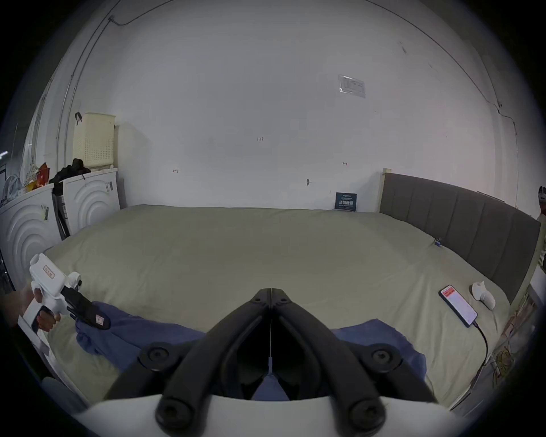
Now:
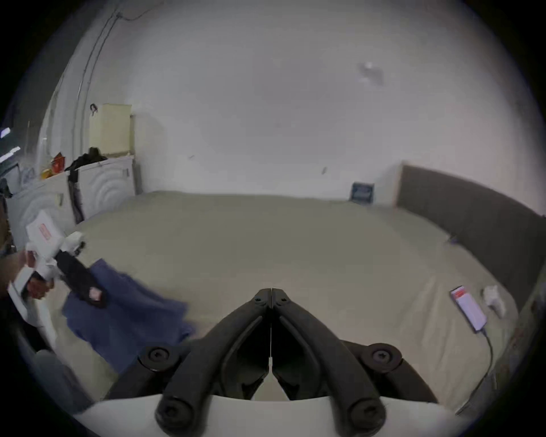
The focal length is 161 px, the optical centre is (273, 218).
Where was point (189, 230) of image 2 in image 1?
[176, 248]
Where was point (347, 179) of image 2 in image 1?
[330, 189]
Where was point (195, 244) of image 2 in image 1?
[183, 262]
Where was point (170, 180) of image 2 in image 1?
[153, 194]
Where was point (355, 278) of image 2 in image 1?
[345, 289]
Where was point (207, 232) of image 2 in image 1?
[195, 249]
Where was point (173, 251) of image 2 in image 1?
[162, 270]
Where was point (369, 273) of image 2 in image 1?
[359, 283]
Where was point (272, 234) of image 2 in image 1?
[260, 249]
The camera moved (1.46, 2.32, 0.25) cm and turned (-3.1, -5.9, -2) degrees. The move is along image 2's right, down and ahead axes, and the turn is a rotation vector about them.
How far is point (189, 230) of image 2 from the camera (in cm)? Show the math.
Match in image 1: (176, 248)
Lens distortion: too large to triangulate
Depth ≈ 58.0 cm
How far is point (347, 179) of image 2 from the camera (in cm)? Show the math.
Match in image 1: (330, 189)
Lens distortion: too large to triangulate
Depth ≈ 98.4 cm
